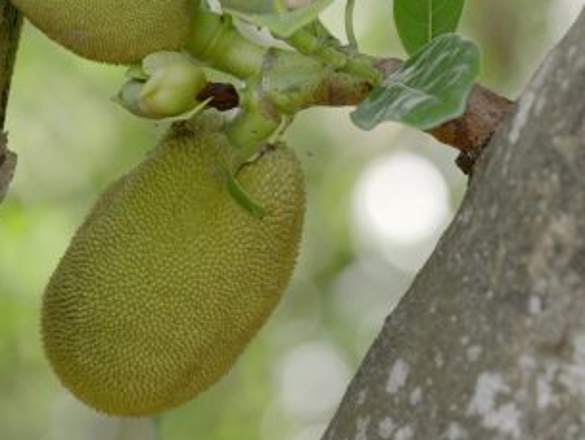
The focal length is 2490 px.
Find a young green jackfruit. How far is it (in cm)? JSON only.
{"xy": [171, 275], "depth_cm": 114.7}
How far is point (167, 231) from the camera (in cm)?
115.5
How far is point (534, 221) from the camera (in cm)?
101.2
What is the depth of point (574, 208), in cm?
99.9
